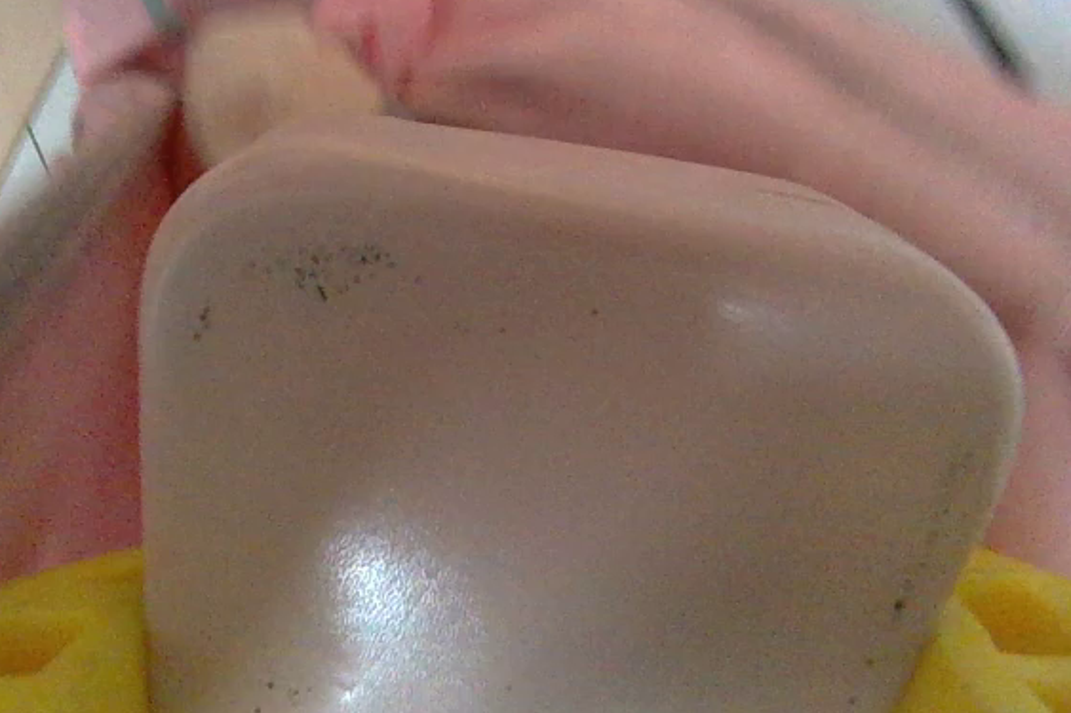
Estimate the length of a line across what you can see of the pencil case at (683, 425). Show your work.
True size ≈ 7.3 cm
Edge pixels: (141, 425), (1018, 425)
Apparent size = 1018 − 141 = 877 px
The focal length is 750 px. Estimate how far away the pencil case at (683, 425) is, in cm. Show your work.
Depth = focal length × true size ÷ apparent size = 750 × 7.3 ÷ 877 = 6.2 cm
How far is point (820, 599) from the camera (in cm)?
6.2
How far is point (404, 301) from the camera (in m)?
0.061
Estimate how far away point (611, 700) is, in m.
0.067
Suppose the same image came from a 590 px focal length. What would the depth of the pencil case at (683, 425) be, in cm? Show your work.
Depth = focal length × true size ÷ apparent size = 590 × 7.3 ÷ 877 = 4.9 cm
